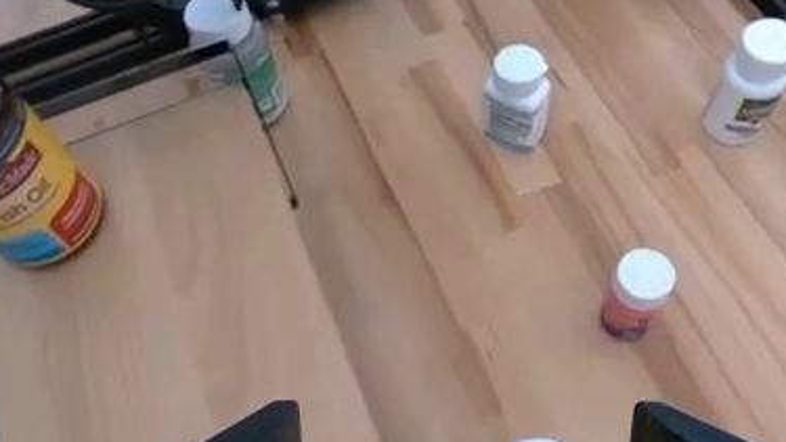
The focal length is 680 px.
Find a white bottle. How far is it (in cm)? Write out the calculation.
Location: (757, 72)
Edges: (723, 67), (781, 96)
Apparent size = √((781 − 723)² + (96 − 67)²) = 65 px
Real size ≈ 4.9 cm
Distance from the camera = focal length × real size / apparent size = 680 × 4.9 / 65 = 51.3 cm
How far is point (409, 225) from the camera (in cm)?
57.1
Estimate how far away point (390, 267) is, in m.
0.557
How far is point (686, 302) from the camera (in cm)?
52.2
